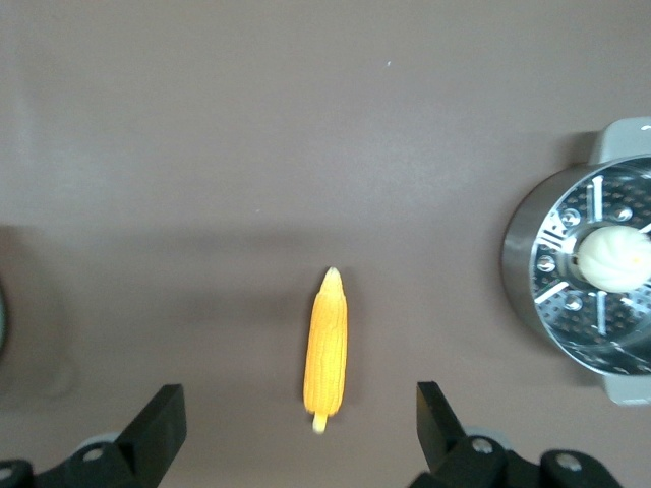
The spot at (150, 277) closer than 8.8 inches to the lens? No
Let me know the depth of the corn. Measure in inches. Answer n/a if you can't see it. 18.3
